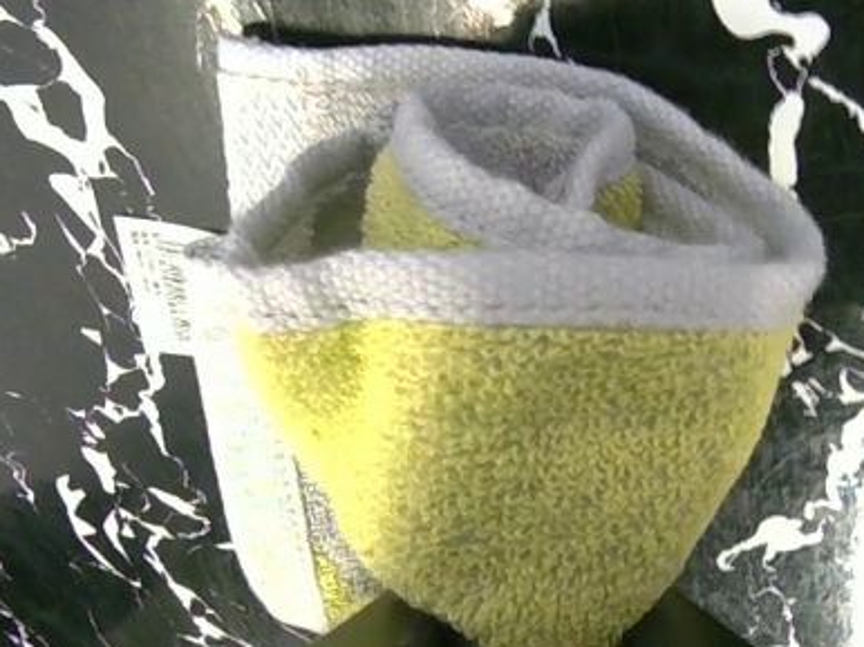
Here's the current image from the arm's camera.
Tell me the distance from the viewpoint to the yellow towel located at column 511, row 451. Tell me briefly. -> Somewhere near 94mm.
How far must the arm move sideways so the gripper is aligned with the yellow towel located at column 511, row 451? Answer in a sentence. -> My estimate is 2mm to the left.
